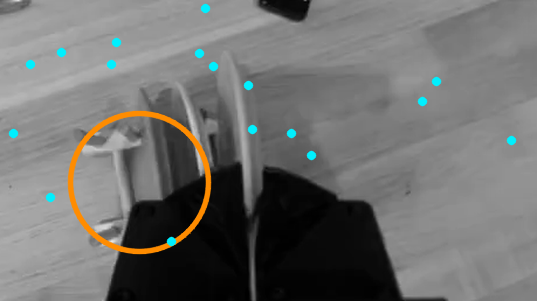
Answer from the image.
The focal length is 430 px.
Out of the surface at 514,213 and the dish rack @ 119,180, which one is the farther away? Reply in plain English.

Probably the surface at 514,213.

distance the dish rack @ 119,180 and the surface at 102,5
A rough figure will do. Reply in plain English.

Close to 14cm.

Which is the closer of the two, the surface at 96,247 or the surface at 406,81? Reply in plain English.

The surface at 96,247, I think.

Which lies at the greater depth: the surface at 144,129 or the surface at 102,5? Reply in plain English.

The surface at 102,5, it's more distant.

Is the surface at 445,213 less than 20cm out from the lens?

No.

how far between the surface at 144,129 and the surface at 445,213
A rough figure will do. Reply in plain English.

roughly 26cm

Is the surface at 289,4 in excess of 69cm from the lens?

No.

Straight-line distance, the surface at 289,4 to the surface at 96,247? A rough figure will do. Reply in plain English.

Roughly 24cm in a straight line.

